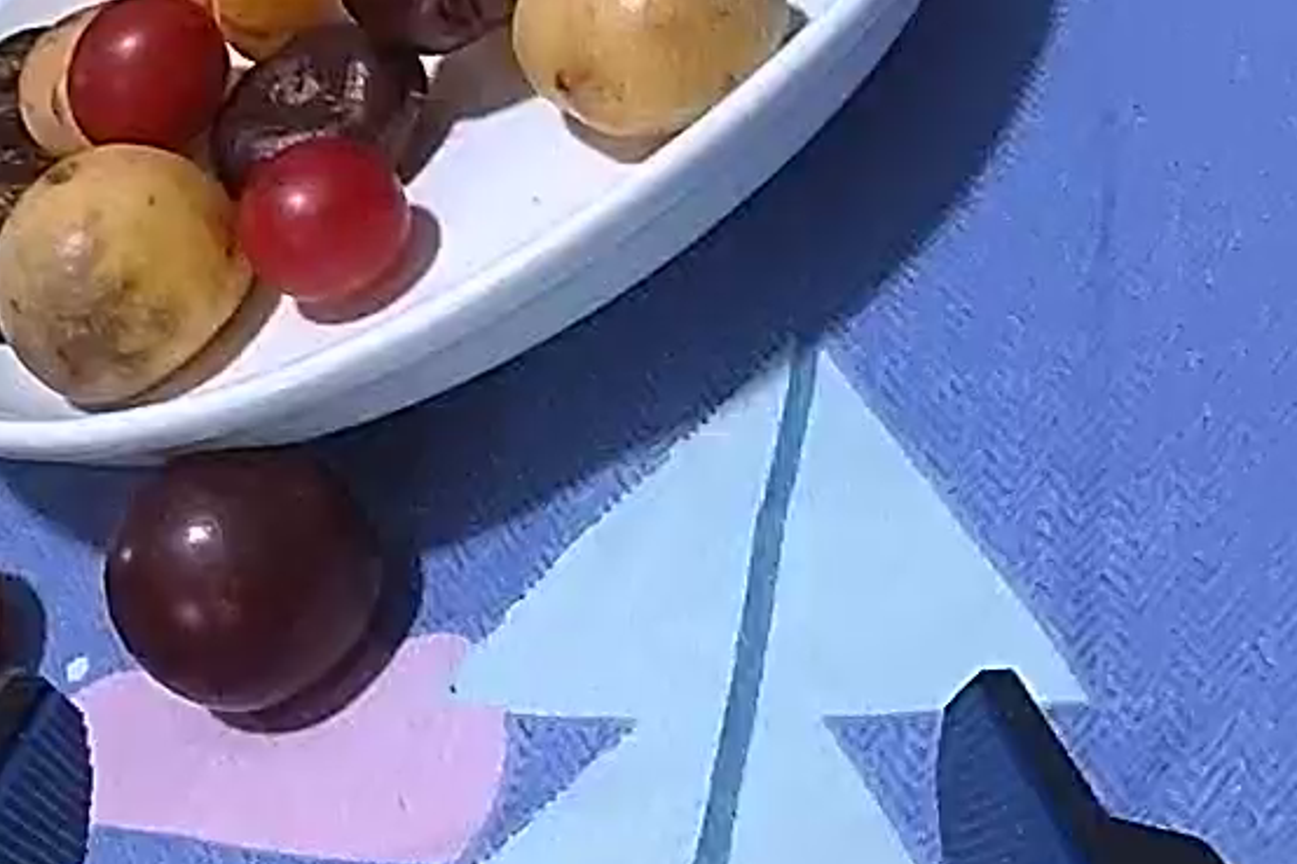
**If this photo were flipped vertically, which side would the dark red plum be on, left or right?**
left

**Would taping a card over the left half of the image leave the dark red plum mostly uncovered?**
no

